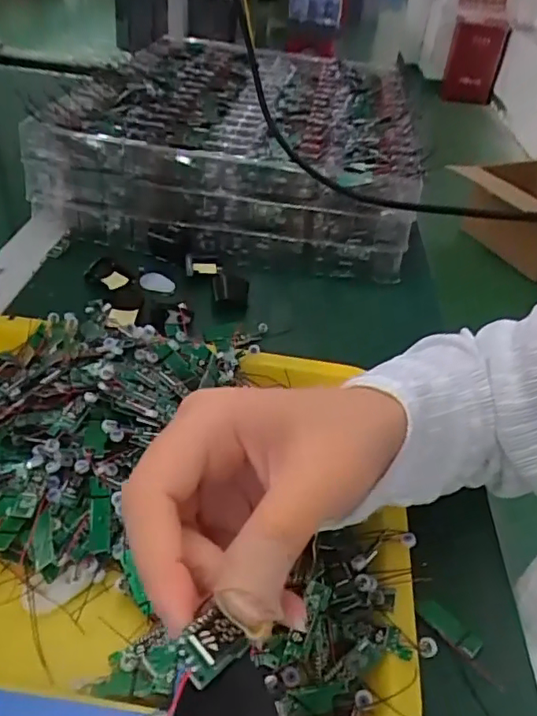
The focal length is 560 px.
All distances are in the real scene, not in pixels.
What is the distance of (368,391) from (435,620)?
0.159 m

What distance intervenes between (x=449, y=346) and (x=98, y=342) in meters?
0.229

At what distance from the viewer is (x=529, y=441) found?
0.310 meters

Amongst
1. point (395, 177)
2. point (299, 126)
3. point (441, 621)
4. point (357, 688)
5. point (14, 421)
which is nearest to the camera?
point (357, 688)

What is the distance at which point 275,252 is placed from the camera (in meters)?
0.601

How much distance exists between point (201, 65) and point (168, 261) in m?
0.410

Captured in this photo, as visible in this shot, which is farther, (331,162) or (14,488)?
(331,162)

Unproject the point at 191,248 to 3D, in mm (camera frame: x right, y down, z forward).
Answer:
(-80, -114, 582)

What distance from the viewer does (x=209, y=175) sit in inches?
22.23

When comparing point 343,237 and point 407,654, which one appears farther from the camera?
point 343,237

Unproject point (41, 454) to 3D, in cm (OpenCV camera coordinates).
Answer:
(-13.8, 5.8, 33.9)

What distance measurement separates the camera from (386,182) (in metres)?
0.547

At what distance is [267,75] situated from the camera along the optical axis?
32.29 inches

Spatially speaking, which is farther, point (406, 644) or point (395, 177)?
point (395, 177)

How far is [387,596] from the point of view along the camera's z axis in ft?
0.932

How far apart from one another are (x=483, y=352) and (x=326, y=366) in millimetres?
124

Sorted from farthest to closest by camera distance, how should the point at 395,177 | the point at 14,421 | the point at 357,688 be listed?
the point at 395,177 > the point at 14,421 > the point at 357,688

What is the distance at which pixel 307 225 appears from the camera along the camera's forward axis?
0.588 metres

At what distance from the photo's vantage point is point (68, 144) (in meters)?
0.550

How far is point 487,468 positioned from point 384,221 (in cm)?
29.3

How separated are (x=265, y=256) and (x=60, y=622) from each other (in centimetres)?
41.1

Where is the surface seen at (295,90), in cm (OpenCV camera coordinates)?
(3.9, -38.5, 80.4)

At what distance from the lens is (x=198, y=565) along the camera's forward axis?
16.1cm
